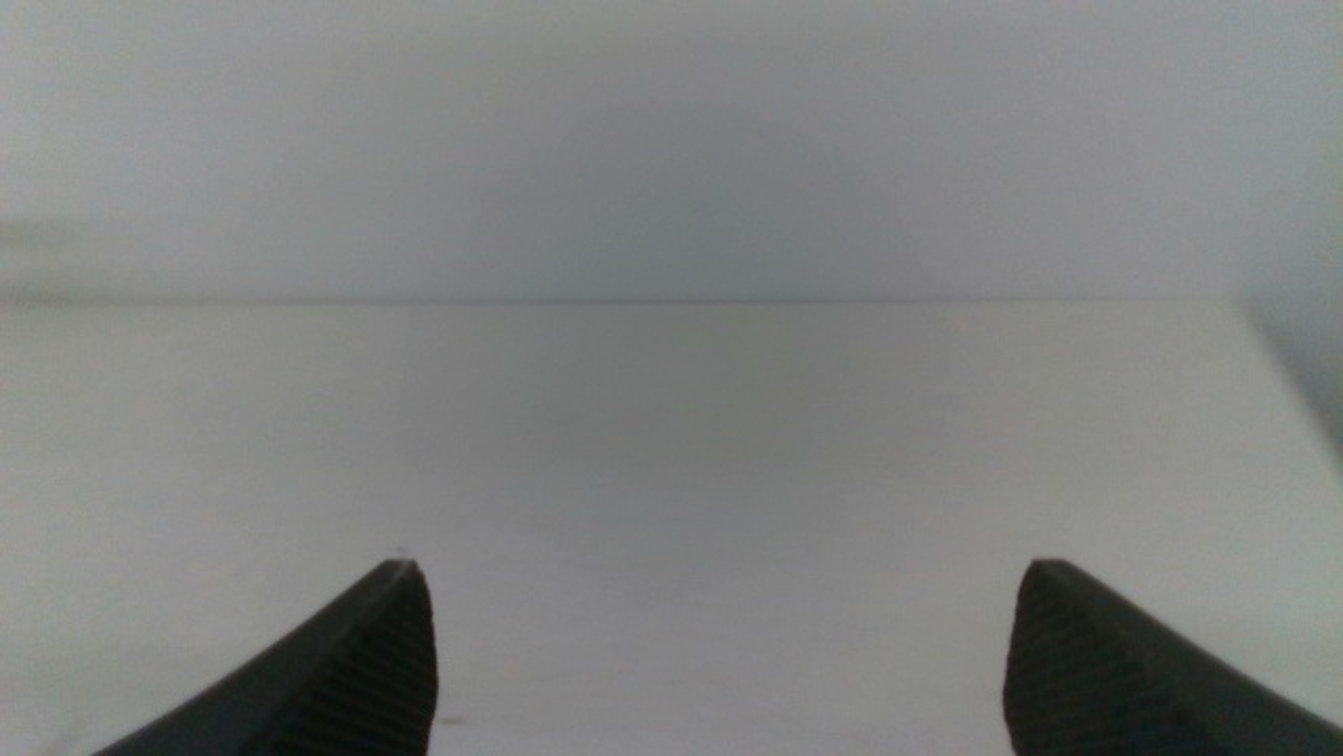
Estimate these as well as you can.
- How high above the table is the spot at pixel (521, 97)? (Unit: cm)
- 14.2 cm
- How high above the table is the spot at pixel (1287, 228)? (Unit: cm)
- 5.0 cm
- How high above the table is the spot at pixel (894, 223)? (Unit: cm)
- 5.6 cm
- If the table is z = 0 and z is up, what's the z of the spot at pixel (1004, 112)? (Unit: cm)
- 12.3 cm
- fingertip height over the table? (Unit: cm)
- 20.3 cm
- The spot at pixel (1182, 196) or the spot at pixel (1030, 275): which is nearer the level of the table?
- the spot at pixel (1030, 275)
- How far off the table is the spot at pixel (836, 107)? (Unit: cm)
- 13.0 cm
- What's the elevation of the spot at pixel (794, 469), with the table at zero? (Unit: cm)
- 0.0 cm
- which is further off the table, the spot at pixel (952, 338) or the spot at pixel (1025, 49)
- the spot at pixel (1025, 49)
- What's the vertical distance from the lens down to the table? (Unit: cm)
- 29.3 cm
